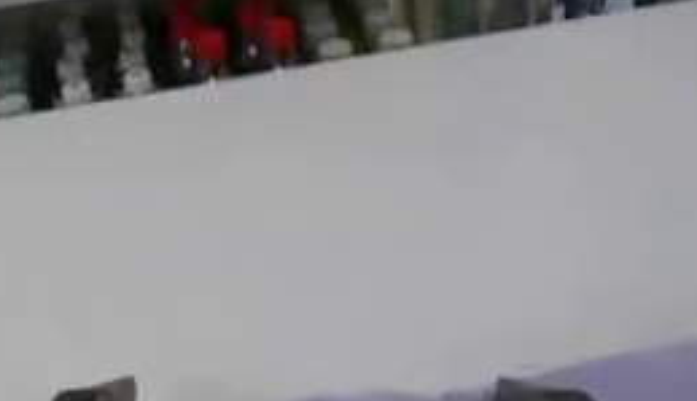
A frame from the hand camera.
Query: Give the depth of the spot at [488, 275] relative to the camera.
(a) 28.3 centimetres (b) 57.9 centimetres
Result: (a) 28.3 centimetres
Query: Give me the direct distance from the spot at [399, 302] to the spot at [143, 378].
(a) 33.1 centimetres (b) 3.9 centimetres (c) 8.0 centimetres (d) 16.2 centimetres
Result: (c) 8.0 centimetres
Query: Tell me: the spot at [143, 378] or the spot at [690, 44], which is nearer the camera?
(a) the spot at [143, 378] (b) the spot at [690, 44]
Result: (a) the spot at [143, 378]
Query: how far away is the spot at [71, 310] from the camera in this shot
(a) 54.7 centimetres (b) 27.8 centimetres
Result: (b) 27.8 centimetres
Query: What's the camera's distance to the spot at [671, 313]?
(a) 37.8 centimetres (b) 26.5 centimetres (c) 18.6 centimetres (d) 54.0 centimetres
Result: (b) 26.5 centimetres
